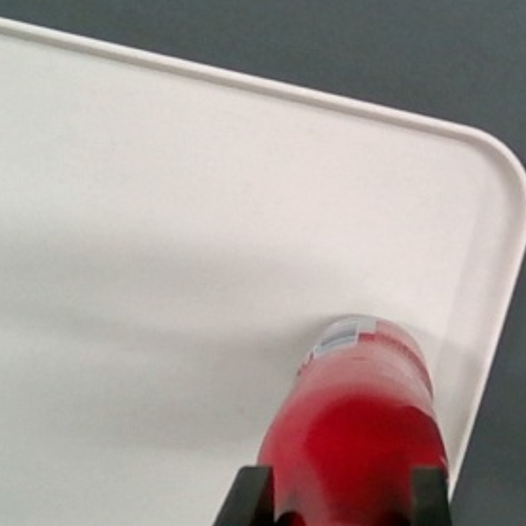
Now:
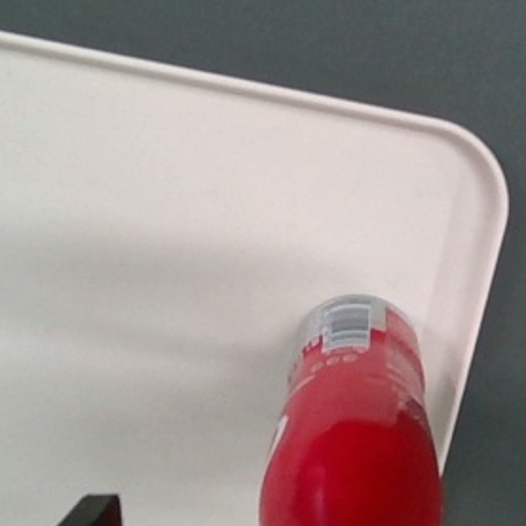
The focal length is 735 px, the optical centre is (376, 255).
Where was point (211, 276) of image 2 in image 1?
[240, 273]
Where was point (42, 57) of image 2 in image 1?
[83, 55]
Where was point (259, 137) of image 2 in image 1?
[292, 139]
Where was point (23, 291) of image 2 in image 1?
[53, 284]
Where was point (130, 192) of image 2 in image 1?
[163, 189]
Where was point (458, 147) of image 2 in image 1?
[487, 154]
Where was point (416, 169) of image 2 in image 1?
[444, 175]
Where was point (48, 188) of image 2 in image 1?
[82, 183]
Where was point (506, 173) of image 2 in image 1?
out of view
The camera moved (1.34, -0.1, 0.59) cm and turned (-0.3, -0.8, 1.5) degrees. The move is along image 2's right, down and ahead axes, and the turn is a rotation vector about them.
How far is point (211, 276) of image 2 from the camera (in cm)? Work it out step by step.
In image 1: (240, 273)
Lens distortion: small
With the camera's turn undone = (240, 273) rotated by (0.3, 0.8, -1.5) degrees = (251, 273)
Disparity in x = 251 - 211 = 40 px
Pixels from centre = 251 - 376 = -125 px
Depth = (focal length · move right - pixels from centre · move ahead) / disparity = (735 · 1.34 - (-125) · 0.59) / 40 = (984.9 - (-73.75)) / 40 = 1058.65 / 40 = 26.5 cm
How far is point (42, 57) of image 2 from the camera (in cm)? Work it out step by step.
In image 1: (83, 55)
Lens distortion: small
With the camera's turn undone = (83, 55) rotated by (0.3, 0.8, -1.5) degrees = (89, 60)
Disparity in x = 89 - 42 = 47 px
Pixels from centre = 89 - 376 = -287 px
Depth = (focal length · move right - pixels from centre · move ahead) / disparity = (735 · 1.34 - (-287) · 0.59) / 47 = (984.9 - (-169.33)) / 47 = 1154.23 / 47 = 24.6 cm
